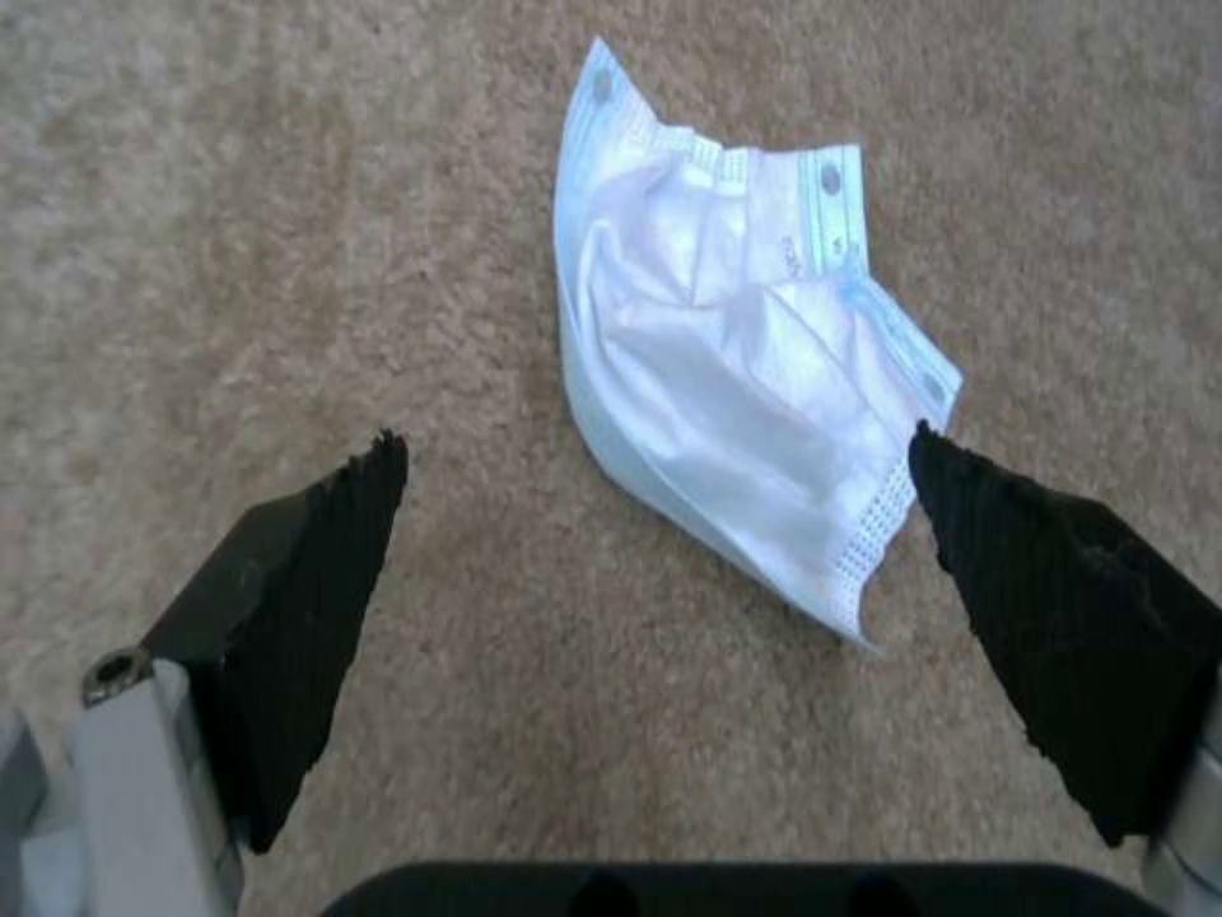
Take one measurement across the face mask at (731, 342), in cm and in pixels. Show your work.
Real size ≈ 10.6 cm
Opposite edges: (556, 271), (943, 430)
Size in pixels = √((943 − 556)² + (430 − 271)²) = 418 px
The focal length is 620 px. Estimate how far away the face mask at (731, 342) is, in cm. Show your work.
Distance from the camera = focal length × real size / size in pixels = 620 × 10.6 / 418 = 15.7 cm
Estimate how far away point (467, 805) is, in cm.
12.6
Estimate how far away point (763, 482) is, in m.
0.144
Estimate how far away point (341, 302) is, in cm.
15.2
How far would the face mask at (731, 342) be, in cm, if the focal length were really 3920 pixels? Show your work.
Distance from the camera = focal length × real size / size in pixels = 3920 × 10.6 / 418 = 99.4 cm
